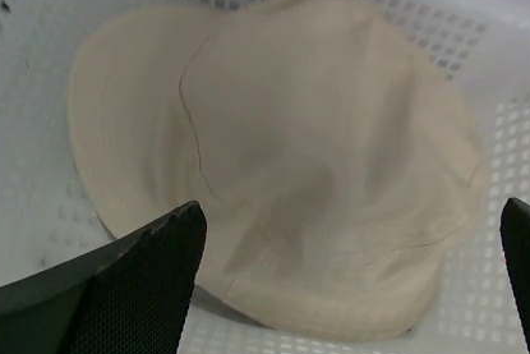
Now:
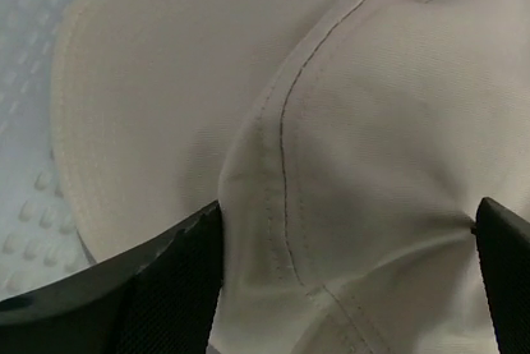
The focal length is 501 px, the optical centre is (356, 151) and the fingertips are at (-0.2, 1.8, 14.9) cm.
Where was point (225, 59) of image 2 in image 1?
[174, 73]
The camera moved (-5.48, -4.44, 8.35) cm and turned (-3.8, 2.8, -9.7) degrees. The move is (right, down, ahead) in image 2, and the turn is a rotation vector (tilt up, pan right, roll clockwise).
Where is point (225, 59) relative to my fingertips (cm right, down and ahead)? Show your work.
Match in image 1: (174, 73)
Lens distortion: small
With the camera's turn undone = (174, 73) rotated by (3.8, -2.8, 9.7) degrees = (162, 4)
Parallax in x = 162 − 225 = -63 px
Pixels from centre = 162 − 356 = -194 px
Depth = (focal length × move right − pixels from centre × move ahead) / parallax = (501 × (-5.48) − (-194) × 8.35) / (-63) = (-2745.48 − (-1619.9)) / (-63) = -1125.58 / (-63) = 17.9 cm
Right of the camera = (x − centre x) × depth / focal length = (225 − 356) × 17.9 / 501 = -4.7 cm
Down from the camera = (y − centre y) × depth / focal length = (59 − 151) × 17.9 / 501 = -3.3 cm
From the fingertips = (right, down, depth) − fingertips = (-4.7, -3.3, 17.9) − (-0.2, 1.8, 14.9) = (-4.5, -5.1, 3.0) cm
Between the fingers? no
